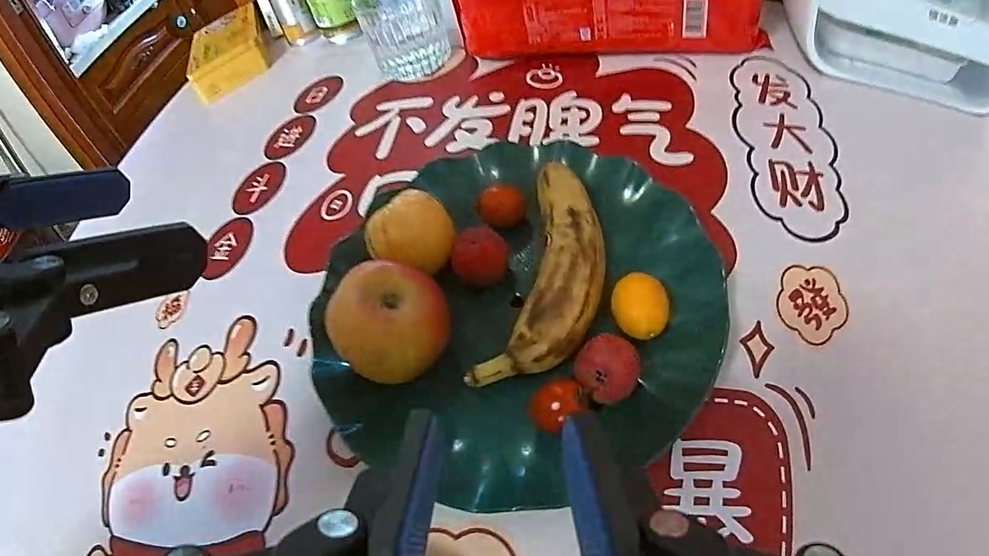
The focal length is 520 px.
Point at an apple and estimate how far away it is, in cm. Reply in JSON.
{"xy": [387, 321], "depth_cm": 25.2}
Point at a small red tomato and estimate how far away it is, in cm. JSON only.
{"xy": [566, 389], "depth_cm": 24.6}
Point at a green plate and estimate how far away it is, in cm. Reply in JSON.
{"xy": [500, 462], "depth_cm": 24.6}
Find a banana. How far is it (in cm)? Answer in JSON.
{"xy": [562, 305], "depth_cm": 25.9}
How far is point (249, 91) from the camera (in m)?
0.533
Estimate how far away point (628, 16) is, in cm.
39.4
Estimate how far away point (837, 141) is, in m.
0.337
